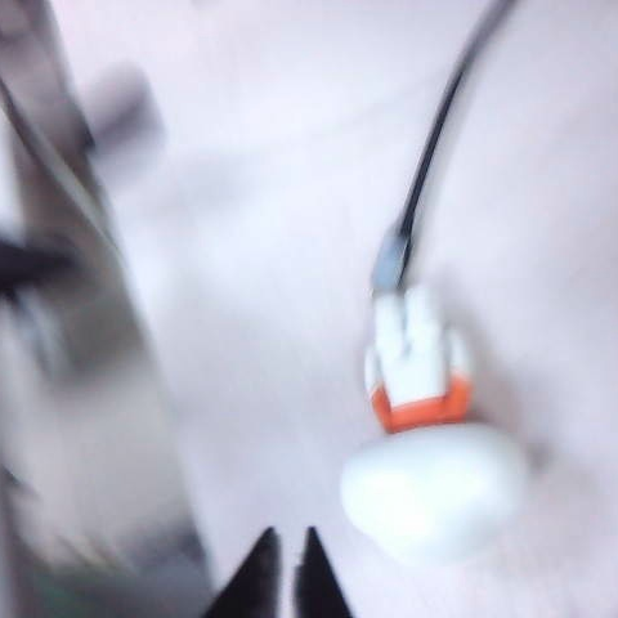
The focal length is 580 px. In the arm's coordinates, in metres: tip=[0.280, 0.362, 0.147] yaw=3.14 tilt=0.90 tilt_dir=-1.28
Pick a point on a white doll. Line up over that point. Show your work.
White doll: at (434, 488)
Spot straight below the gripper: (422, 516)
Gap right in the picture ~ 0.004 m
Gap up in the picture ~ 0.008 m
Picture right, in the arm's axes = (cos(yaw), sin(yaw)) = (cos(3.14), sin(3.14)) = (-1.000, 0.002)
Picture up, in the arm's axes = (-sin(yaw), cos(yaw)) = (-0.002, -1.000)
Move = gap right * picture right + gap up * picture up = 0.004 * (-1.000, 0.002) + 0.008 * (-0.002, -1.000) = (-0.004, -0.008) m
New position = tip + move = (0.280, 0.362) + (-0.004, -0.008) = (0.276, 0.354) m
Length of the move = sqrt((-0.004)**2 + (-0.008)**2) = 0.009 m
Lined up already (within 0.02 m)? 0.009 < 0.02, so yes
